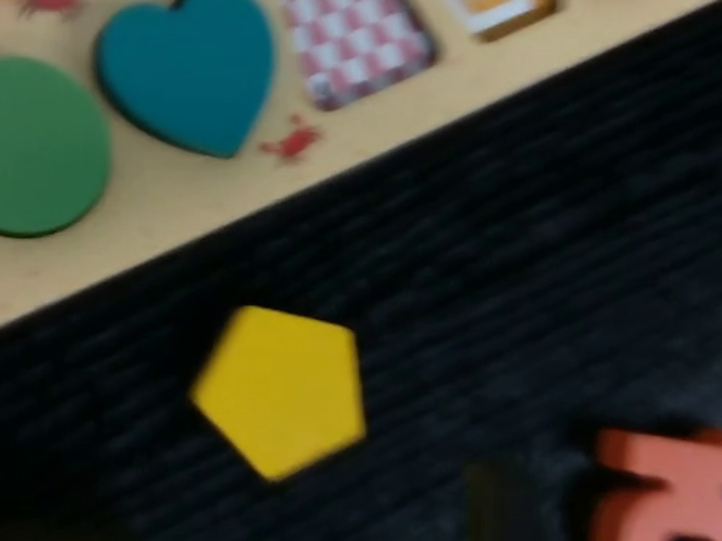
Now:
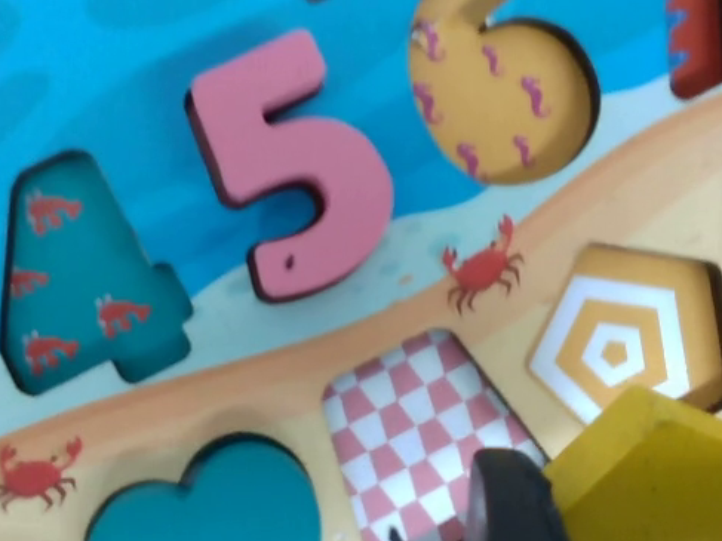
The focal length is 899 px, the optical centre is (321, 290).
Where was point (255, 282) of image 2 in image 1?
out of view
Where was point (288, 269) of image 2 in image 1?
out of view
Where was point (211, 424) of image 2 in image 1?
out of view
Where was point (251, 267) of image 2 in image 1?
out of view
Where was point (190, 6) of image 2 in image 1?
out of view
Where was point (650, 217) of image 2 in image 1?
out of view
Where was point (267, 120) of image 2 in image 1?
out of view
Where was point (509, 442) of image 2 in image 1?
[406, 31]
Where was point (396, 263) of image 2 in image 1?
out of view
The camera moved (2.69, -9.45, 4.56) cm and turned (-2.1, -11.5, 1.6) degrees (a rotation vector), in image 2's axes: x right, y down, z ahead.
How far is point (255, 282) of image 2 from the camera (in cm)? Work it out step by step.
Match in image 1: out of view, so can't triangulate
Estimated depth ≈ 14.4 cm
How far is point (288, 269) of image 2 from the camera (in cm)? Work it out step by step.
Match in image 1: out of view, so can't triangulate
Estimated depth ≈ 14.0 cm
